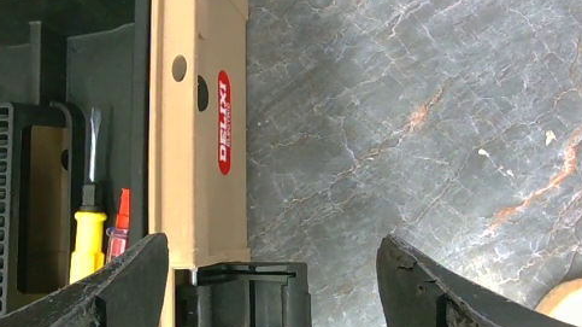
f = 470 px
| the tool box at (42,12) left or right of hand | left |
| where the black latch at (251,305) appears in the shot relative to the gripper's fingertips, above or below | below |
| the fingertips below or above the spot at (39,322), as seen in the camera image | above |
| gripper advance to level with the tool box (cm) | 19.6 |
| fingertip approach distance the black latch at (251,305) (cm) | 4.0 |
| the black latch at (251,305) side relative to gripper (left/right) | left |
